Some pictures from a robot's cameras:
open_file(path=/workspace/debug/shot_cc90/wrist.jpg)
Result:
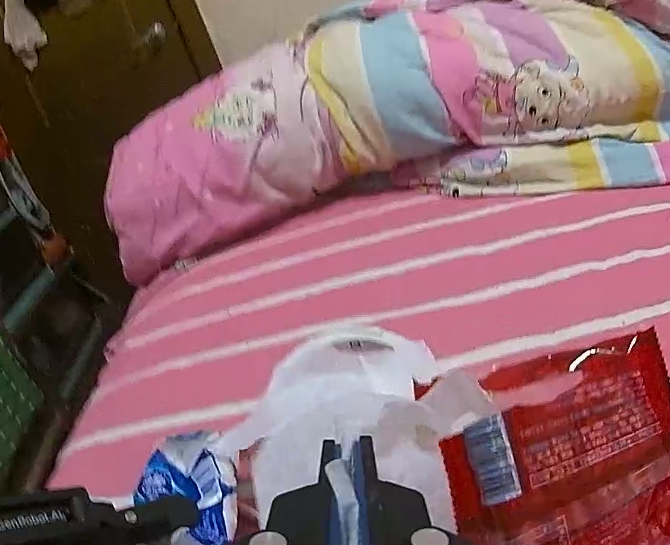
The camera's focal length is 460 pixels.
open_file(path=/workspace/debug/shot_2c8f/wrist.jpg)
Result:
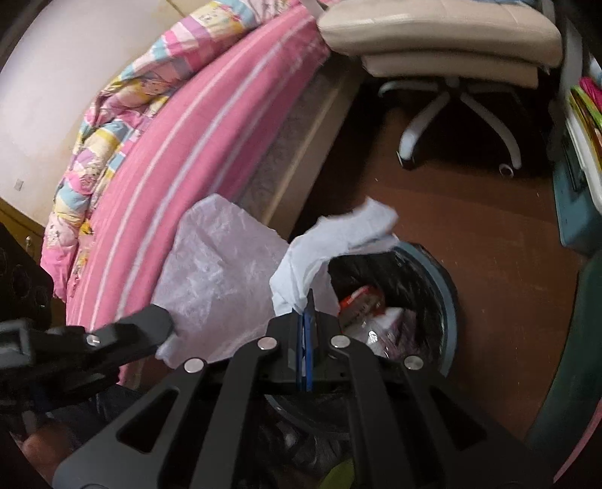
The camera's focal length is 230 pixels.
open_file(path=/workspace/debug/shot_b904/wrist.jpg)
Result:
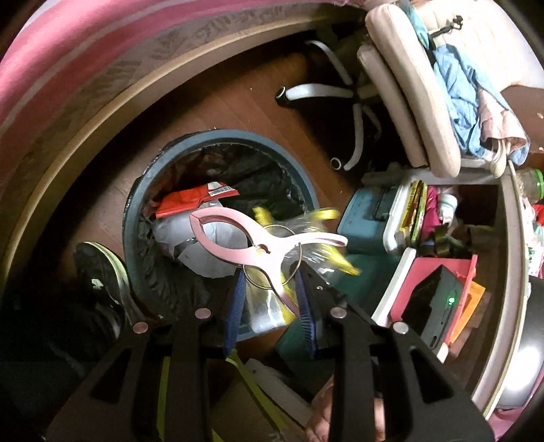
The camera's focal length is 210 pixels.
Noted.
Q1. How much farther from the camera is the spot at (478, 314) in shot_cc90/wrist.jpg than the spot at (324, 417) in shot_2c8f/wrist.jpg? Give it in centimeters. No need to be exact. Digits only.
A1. 8

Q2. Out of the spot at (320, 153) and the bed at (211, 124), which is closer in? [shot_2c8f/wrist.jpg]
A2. bed at (211, 124)

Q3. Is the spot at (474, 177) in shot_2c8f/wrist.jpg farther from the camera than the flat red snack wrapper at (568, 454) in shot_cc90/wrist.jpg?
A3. Yes.

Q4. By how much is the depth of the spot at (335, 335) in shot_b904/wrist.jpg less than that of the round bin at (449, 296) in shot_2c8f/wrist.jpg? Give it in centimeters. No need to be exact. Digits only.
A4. 14

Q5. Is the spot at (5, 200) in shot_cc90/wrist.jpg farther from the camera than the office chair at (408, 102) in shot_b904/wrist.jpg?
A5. Yes.

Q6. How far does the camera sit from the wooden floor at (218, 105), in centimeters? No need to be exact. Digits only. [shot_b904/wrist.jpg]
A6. 51

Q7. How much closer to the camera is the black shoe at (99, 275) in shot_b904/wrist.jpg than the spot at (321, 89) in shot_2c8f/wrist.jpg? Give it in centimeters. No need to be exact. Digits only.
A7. 21

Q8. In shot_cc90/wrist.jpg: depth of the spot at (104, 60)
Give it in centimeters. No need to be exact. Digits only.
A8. 136

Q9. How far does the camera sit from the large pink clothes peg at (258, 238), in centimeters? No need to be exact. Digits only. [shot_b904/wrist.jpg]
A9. 13

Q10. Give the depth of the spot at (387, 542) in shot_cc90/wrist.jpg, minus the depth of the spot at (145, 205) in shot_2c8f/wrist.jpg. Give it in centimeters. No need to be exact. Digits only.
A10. -24

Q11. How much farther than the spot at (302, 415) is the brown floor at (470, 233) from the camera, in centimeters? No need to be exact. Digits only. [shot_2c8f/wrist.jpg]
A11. 24

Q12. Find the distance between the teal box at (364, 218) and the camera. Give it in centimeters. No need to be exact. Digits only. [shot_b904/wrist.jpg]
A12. 73

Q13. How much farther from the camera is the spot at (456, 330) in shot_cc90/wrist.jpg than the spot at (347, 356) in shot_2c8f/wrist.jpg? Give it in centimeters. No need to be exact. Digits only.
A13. 24

